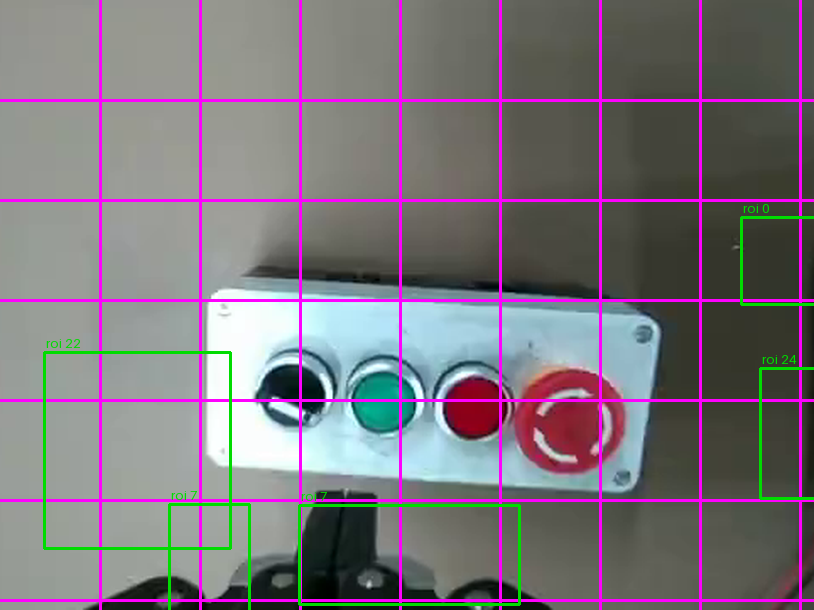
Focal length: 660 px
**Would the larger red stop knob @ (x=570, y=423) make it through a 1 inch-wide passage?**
no

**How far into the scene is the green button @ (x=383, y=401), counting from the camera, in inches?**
9

